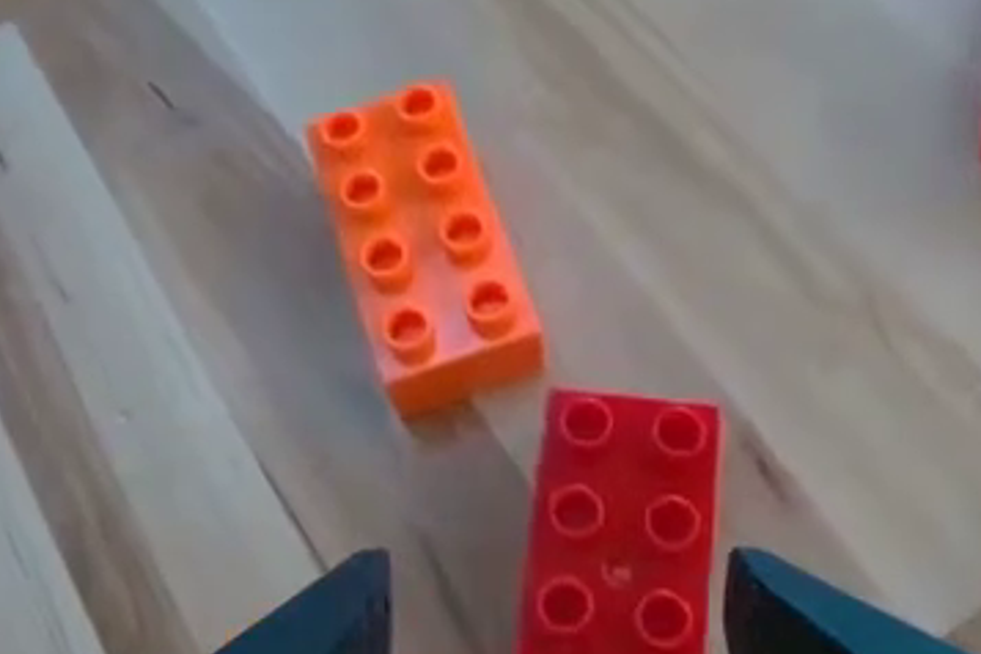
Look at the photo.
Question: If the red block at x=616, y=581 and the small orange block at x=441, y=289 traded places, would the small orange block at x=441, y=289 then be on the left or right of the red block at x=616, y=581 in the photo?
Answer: Right.

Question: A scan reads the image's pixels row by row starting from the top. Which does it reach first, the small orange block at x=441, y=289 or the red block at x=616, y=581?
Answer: The small orange block.

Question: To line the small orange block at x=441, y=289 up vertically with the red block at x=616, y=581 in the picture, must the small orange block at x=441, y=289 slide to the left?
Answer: No.

